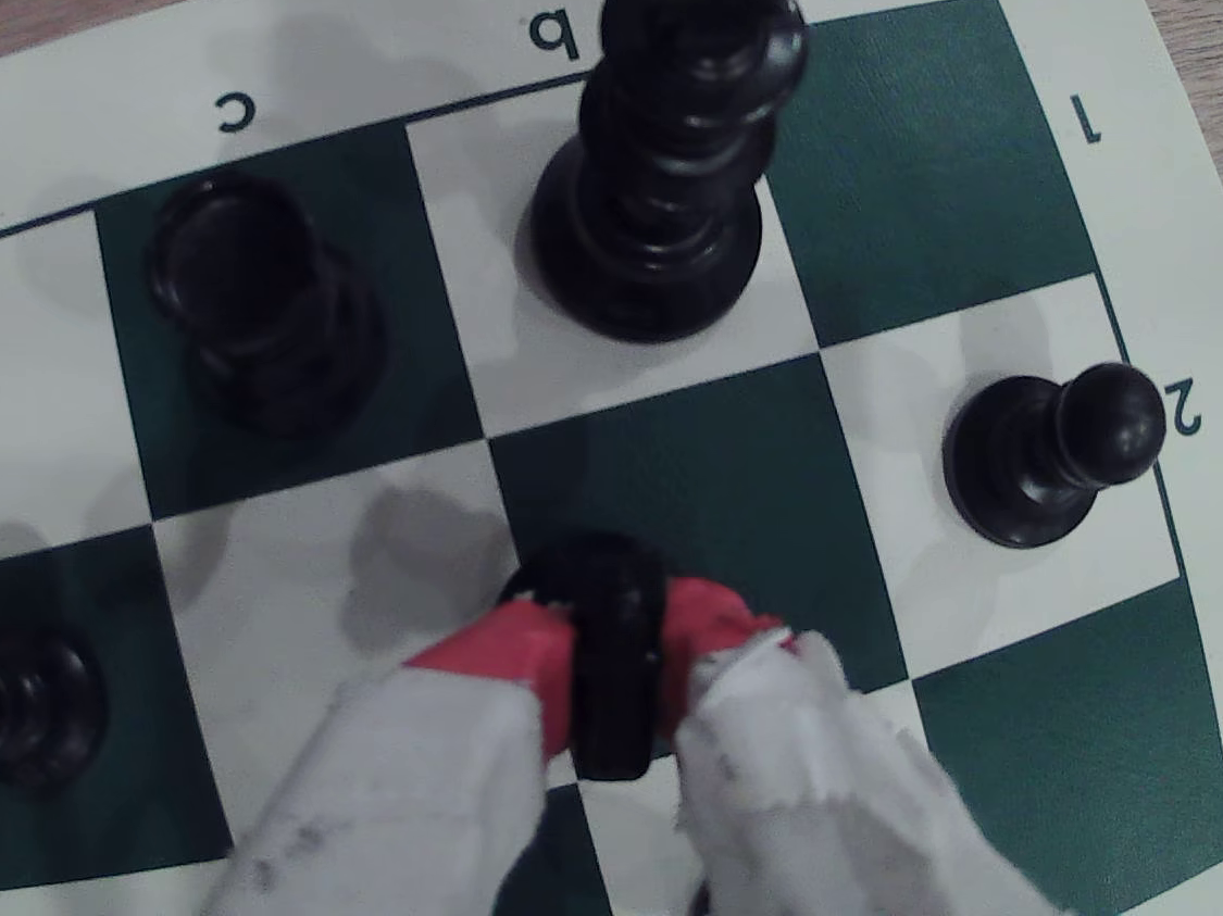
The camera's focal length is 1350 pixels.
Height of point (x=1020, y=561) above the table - 0.0 centimeters
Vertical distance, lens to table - 14.2 centimeters
